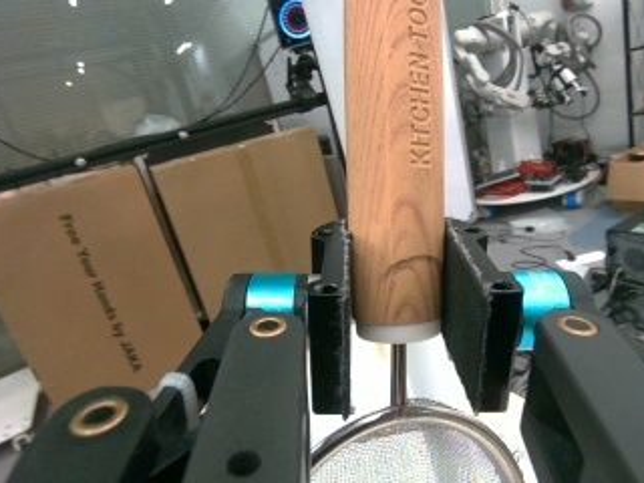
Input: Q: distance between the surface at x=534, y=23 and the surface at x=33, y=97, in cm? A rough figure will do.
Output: Close to 290 centimeters.
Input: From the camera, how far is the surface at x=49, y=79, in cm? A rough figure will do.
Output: It's about 221 centimeters away.
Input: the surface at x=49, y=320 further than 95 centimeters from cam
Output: yes
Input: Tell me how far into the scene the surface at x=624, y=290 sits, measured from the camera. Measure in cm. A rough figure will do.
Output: It's about 139 centimeters away.
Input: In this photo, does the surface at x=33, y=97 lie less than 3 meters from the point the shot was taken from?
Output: yes
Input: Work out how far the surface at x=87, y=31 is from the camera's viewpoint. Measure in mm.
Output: Looks like 2245 millimeters.
